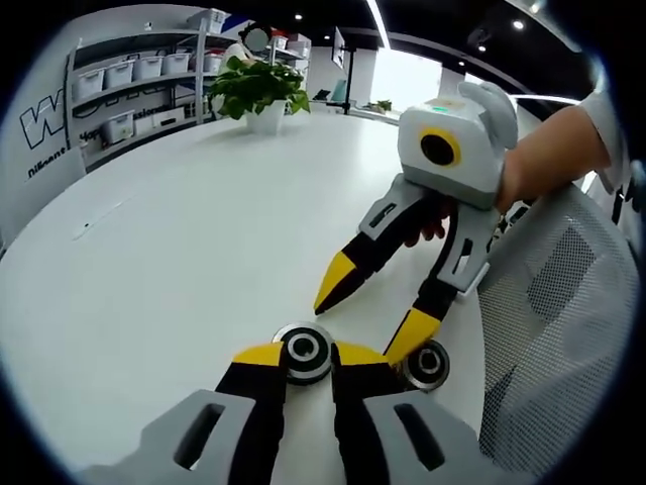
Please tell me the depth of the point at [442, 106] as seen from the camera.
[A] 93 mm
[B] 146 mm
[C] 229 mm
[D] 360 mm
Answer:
A
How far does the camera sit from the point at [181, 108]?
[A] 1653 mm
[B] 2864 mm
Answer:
A
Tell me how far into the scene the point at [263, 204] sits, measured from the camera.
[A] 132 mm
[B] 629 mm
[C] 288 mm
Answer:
C
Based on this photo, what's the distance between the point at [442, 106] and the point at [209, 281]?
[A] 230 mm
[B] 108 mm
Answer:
A
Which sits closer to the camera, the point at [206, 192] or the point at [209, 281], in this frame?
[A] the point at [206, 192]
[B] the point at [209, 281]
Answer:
B
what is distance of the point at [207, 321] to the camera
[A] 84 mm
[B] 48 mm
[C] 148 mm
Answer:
C
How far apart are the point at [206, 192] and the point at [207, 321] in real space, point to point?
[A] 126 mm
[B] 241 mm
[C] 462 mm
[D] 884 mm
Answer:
B
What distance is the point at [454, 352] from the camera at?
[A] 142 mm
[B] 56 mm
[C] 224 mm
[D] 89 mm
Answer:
A
